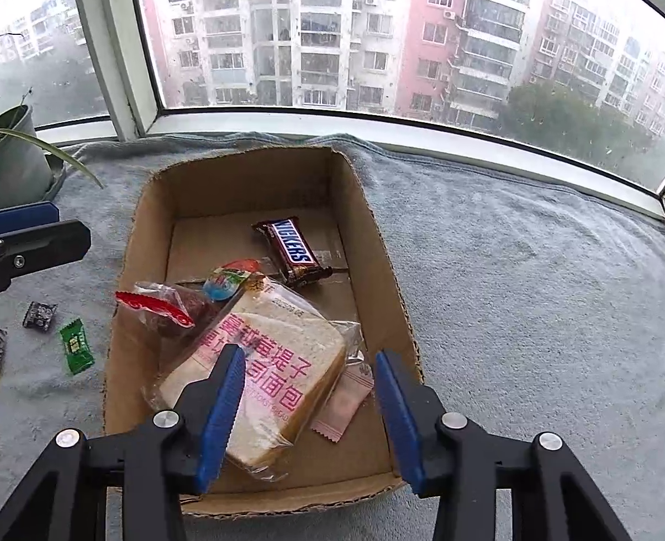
Camera distance of the cardboard box at (x=376, y=251)? Answer in inches.
Answer:
8.9
Determine whether the bagged bread slice at (x=272, y=367) or the dark square sweet at (x=41, y=315) is closer to the camera.
Answer:
bagged bread slice
How far does the pink sachet at (x=343, y=406) sit from the bagged bread slice at (x=272, y=367)? Answer in inches.
Answer:
2.4
How far is it from the dark square sweet at (x=41, y=315) over to the round jelly cup at (x=227, y=276)? Answer in inches.
Answer:
7.5
